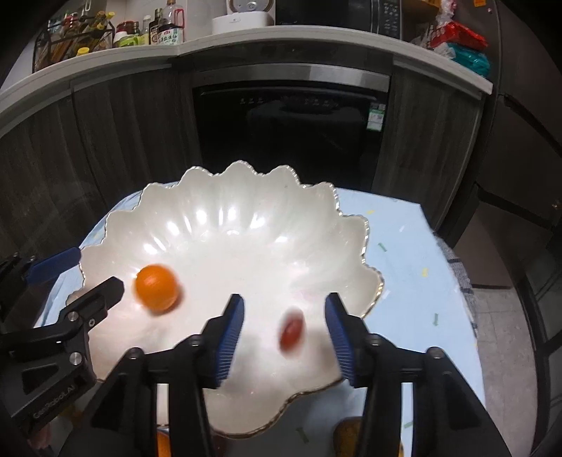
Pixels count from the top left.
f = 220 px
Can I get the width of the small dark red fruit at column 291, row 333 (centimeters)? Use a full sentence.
The breadth of the small dark red fruit at column 291, row 333 is about 2.0 cm.
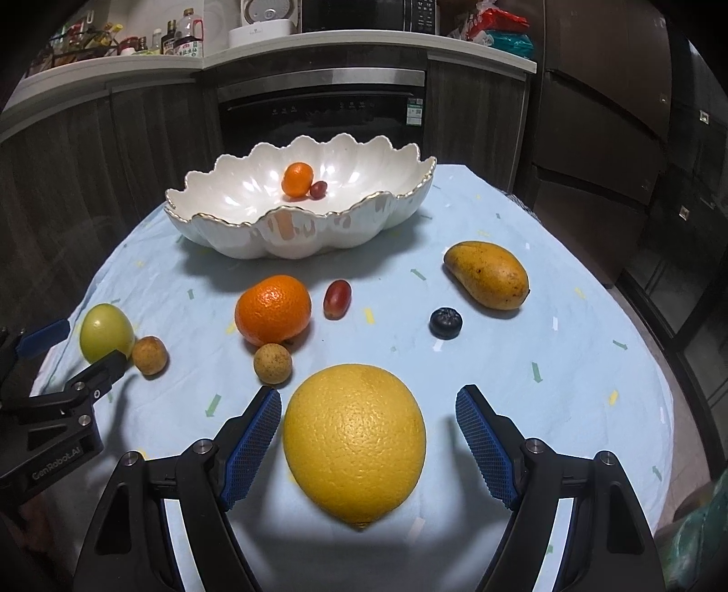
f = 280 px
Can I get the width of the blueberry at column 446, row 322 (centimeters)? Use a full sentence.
The breadth of the blueberry at column 446, row 322 is about 2.1 cm.
